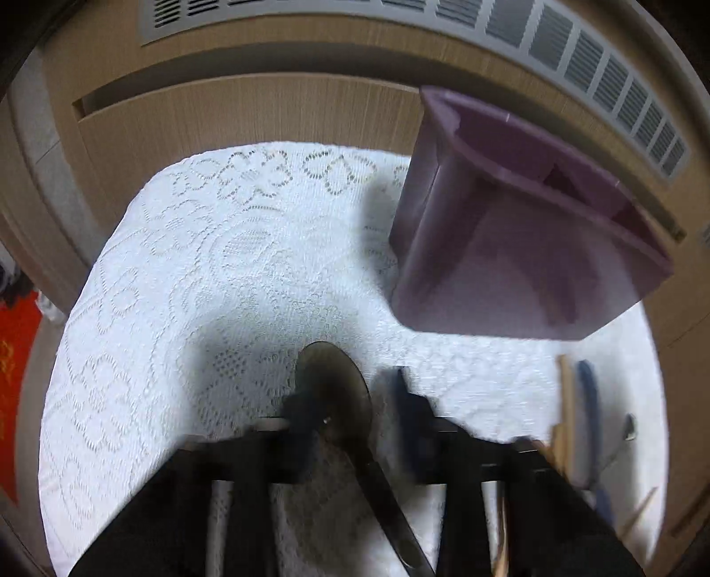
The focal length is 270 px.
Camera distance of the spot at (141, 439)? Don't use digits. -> Nine centimetres.
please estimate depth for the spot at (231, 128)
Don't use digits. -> Nineteen centimetres.
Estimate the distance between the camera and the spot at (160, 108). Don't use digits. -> Fifteen centimetres.
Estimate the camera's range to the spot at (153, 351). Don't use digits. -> Eleven centimetres.
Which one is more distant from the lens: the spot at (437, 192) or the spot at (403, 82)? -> The spot at (403, 82).
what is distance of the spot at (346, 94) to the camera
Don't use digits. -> Sixteen centimetres.
